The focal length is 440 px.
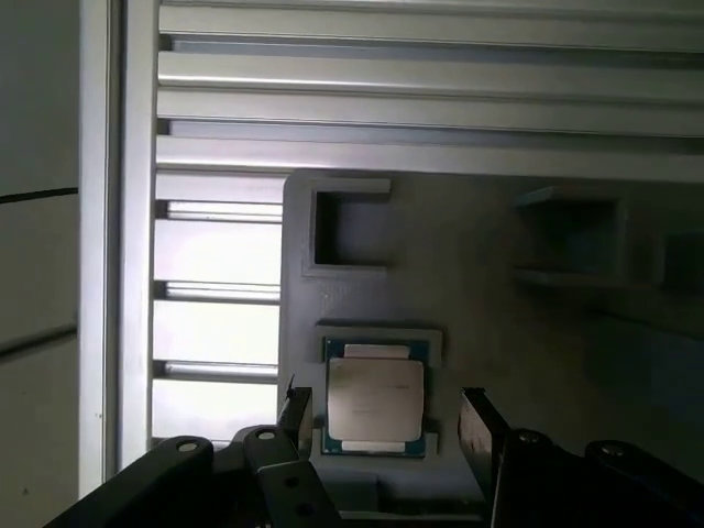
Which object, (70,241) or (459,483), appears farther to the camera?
(70,241)

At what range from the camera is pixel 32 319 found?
106.8 centimetres

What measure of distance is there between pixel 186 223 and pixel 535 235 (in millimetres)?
167

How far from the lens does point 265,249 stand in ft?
0.693

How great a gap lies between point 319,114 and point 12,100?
48.04 inches

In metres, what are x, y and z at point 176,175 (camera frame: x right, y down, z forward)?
(-0.085, -0.046, 0.210)

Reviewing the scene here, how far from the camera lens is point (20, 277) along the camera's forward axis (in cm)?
106.6

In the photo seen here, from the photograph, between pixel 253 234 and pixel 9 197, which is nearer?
pixel 253 234

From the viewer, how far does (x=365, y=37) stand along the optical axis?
20.5cm

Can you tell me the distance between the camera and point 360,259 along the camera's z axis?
0.671ft

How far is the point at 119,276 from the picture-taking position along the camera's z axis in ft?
0.705

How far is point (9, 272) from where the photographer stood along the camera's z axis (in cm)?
106.6

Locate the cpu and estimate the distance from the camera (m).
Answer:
[374,397], 0.192 m

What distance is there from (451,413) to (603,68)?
179 mm

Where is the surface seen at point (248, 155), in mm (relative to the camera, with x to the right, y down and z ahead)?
(-50, -55, 209)

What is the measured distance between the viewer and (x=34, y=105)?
3.447 feet

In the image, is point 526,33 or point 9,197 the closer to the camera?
point 526,33

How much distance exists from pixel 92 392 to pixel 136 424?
0.027 metres

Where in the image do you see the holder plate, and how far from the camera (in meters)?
[474,319], 0.205 meters
